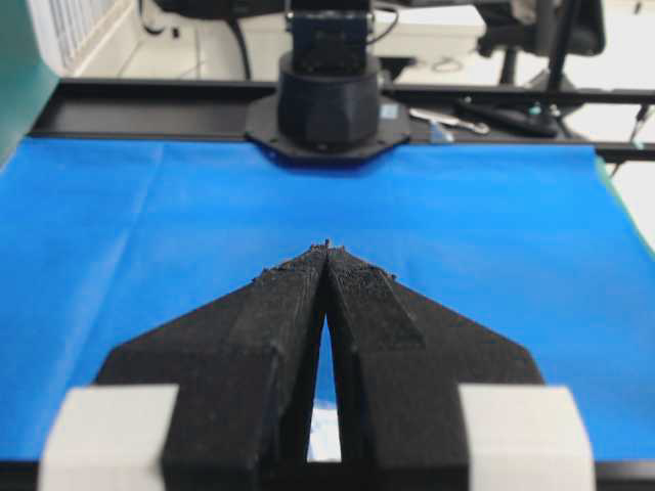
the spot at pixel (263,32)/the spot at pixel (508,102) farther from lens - the spot at pixel (263,32)
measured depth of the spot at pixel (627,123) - 887 millimetres
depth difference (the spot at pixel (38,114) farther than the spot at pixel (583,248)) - 211 millimetres
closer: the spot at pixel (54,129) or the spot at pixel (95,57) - the spot at pixel (54,129)
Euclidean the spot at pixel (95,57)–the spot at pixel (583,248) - 2333 millimetres
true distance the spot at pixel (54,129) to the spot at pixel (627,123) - 761 millimetres
